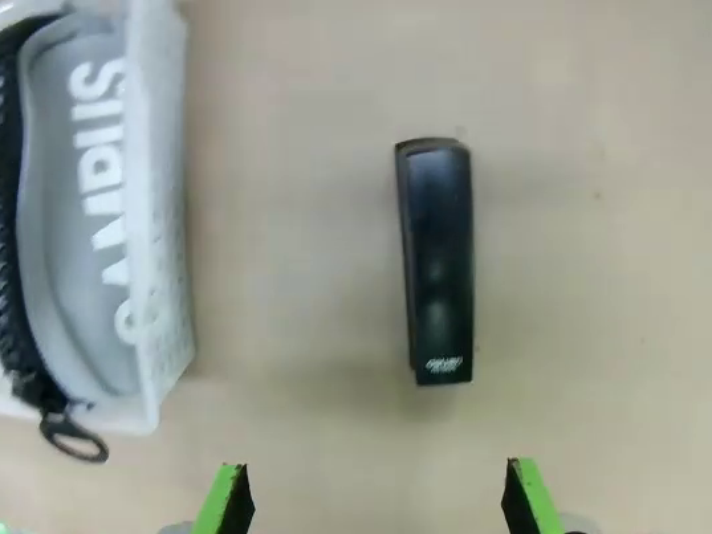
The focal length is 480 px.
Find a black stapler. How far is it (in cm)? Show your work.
Pixel: (434, 264)
Edges: (403, 264), (474, 259)
Apparent span = sqrt((474 - 403)^2 + (264 - 259)^2) = 71 px
Actual span: about 3.1 cm
Depth = focal length * actual span / apparent span = 480 * 3.1 / 71 = 21.0 cm
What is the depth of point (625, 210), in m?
0.229
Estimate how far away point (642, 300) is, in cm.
24.2
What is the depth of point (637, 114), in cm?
21.4
